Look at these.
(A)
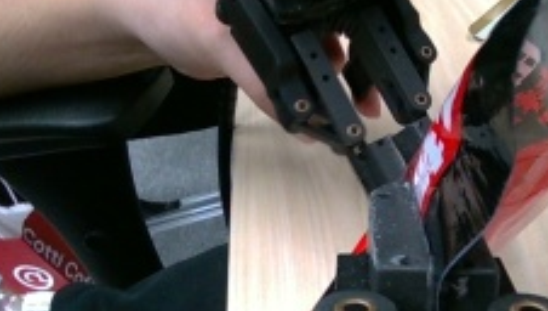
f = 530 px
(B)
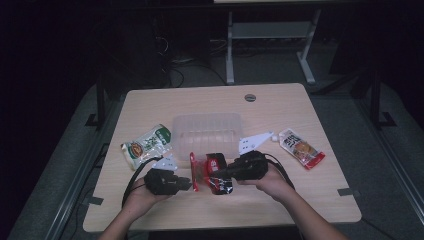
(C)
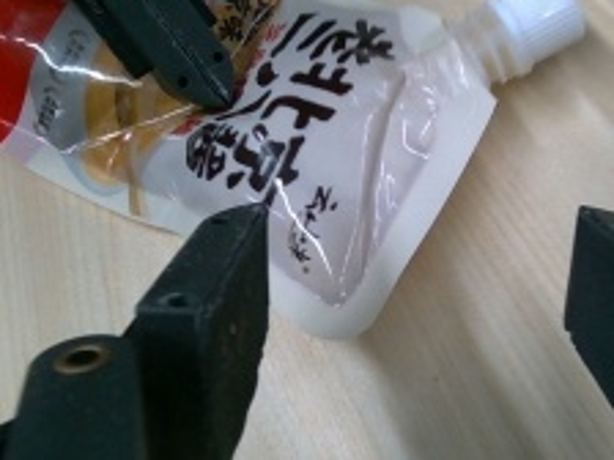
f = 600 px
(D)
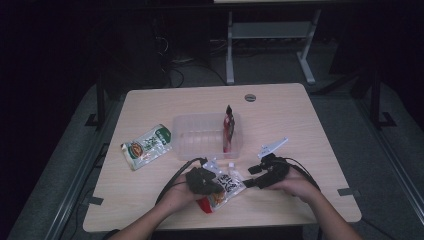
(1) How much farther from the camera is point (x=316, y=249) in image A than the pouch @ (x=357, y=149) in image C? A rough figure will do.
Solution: 15 centimeters
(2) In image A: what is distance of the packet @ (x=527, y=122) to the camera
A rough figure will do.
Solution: 8 centimeters
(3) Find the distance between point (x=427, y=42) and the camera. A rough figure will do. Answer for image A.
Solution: 23 centimeters
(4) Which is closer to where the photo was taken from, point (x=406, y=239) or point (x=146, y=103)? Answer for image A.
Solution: Point (x=406, y=239)
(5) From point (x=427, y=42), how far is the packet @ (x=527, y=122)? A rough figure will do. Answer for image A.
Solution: 16 centimeters
